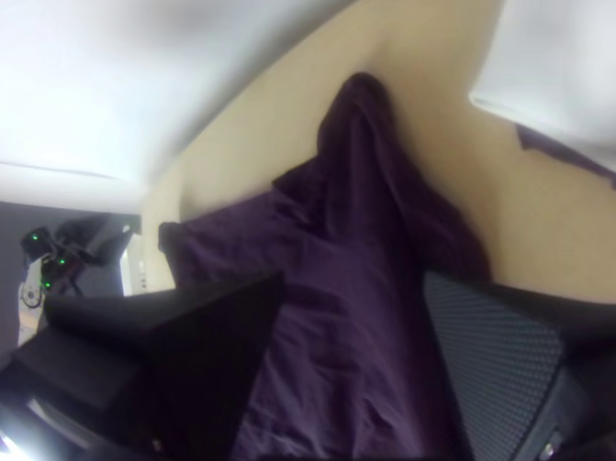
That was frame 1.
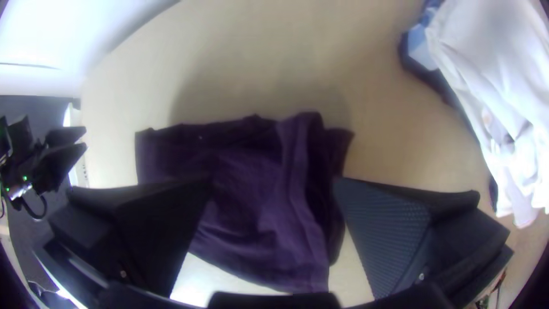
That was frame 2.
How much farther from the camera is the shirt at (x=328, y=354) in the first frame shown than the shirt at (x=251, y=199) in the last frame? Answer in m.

0.081

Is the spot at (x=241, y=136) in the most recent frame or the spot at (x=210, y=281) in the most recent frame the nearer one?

spot at (x=241, y=136) in the most recent frame

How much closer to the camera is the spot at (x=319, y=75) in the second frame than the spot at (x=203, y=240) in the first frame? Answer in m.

0.235

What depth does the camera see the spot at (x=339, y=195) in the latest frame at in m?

0.095

